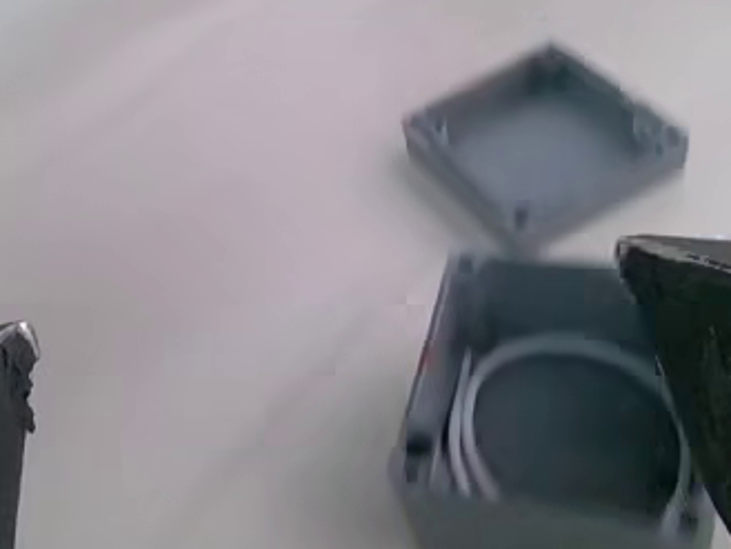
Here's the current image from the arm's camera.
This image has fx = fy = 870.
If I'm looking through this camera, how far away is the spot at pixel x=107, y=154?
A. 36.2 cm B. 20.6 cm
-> A
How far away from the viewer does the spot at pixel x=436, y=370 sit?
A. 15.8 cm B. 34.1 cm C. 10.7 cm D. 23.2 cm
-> D
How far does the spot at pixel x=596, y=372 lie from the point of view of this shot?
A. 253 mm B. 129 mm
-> A
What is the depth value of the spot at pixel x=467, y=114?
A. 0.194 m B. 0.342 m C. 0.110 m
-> B
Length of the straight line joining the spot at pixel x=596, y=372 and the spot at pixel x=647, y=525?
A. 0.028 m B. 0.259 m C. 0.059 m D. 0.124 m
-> C
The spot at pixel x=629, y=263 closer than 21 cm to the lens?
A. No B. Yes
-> B
